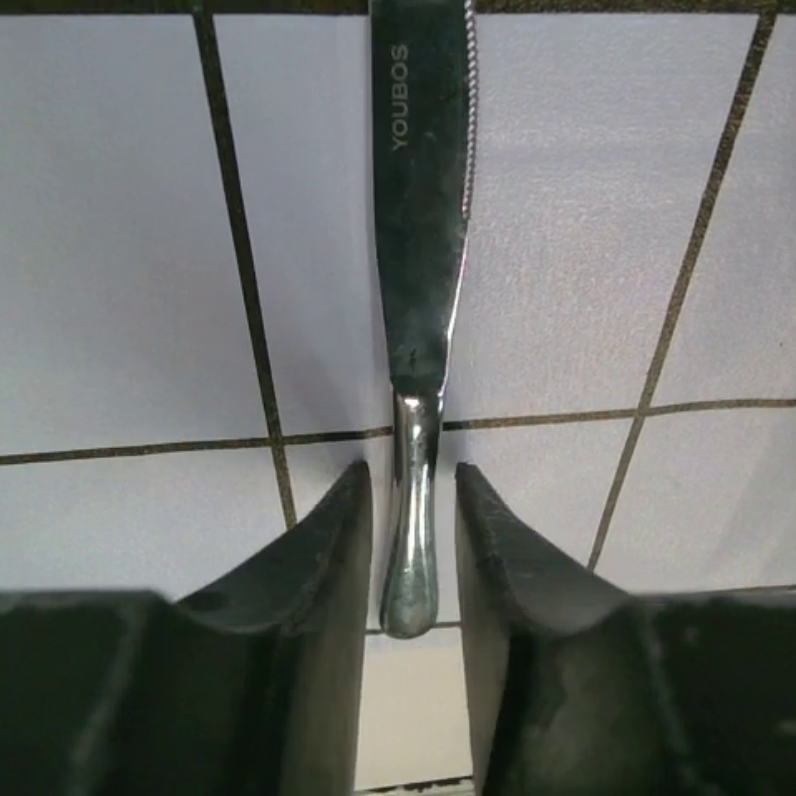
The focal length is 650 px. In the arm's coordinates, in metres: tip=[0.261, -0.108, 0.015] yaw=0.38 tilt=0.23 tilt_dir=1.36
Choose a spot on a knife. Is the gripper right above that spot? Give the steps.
Knife: at (422, 37)
Spot straight below the gripper: (410, 471)
Offset right in the image ≈ 0.002 m
Offset up in the image ≈ 0.091 m
Image right, in the arm's axes = (cos(yaw), sin(yaw)) = (cos(0.38), sin(0.38)) = (0.929, 0.371)
Image up, in the arm's axes = (-sin(yaw), cos(yaw)) = (-0.371, 0.929)
Move = offset right · image right + offset up · image up = 0.002 · (0.929, 0.371) + 0.091 · (-0.371, 0.929) = (-0.032, 0.085) m
New position = tip + move = (0.261, -0.108) + (-0.032, 0.085) = (0.229, -0.023) m
Distance to move = √((-0.032)² + 0.085²) = 0.091 m
Lined up (within 0.02 m)? 0.091 ≥ 0.02, so no
